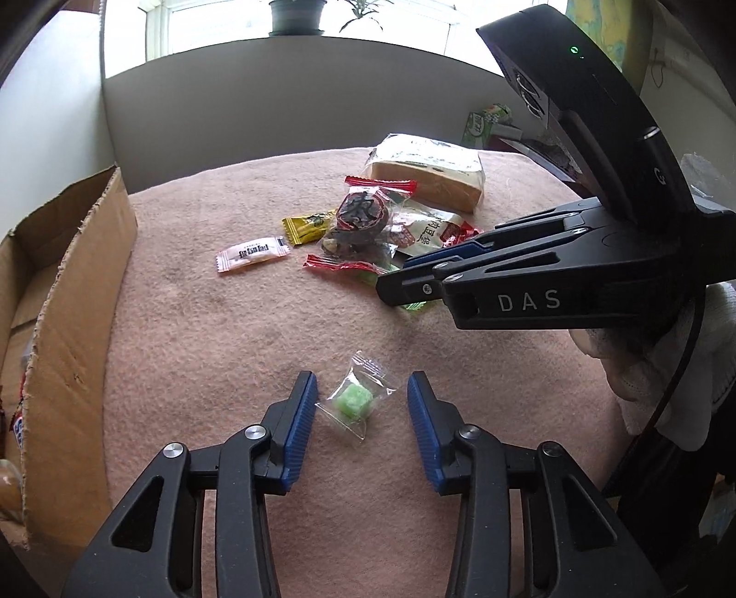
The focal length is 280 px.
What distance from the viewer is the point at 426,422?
8.4 cm

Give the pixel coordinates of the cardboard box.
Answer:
(74, 285)

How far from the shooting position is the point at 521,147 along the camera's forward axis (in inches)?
29.21

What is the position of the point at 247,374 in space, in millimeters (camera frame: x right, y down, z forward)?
(-54, 32, 123)

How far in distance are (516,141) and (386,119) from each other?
512 mm

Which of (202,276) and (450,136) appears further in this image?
(450,136)

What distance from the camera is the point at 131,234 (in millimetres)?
168

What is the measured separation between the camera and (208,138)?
21.40 inches

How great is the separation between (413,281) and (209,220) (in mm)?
170

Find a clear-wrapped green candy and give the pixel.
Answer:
(355, 401)

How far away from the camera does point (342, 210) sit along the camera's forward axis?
0.573 feet

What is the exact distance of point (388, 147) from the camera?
0.249 meters

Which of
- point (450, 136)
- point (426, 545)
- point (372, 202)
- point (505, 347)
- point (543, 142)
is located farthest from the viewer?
point (543, 142)

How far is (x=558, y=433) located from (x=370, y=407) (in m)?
0.106

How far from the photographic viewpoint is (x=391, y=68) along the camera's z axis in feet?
1.933

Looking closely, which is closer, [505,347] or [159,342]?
[159,342]

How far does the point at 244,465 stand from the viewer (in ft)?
0.204

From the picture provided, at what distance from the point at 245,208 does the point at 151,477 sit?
21.1 cm

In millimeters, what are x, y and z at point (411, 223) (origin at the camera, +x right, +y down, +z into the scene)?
(36, -60, 200)
